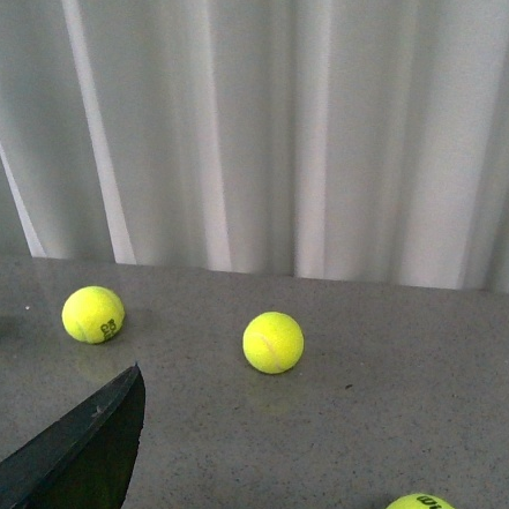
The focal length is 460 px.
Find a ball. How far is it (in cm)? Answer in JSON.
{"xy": [274, 337], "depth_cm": 50.0}
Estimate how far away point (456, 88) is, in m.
0.56
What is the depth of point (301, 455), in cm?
42.8
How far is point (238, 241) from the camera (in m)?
0.71
